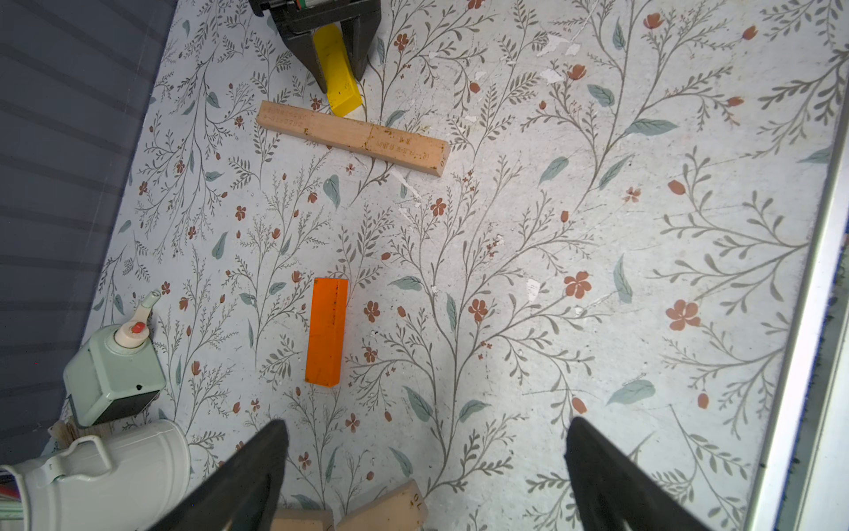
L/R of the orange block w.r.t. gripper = Left.
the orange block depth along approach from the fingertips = 0.145 metres.
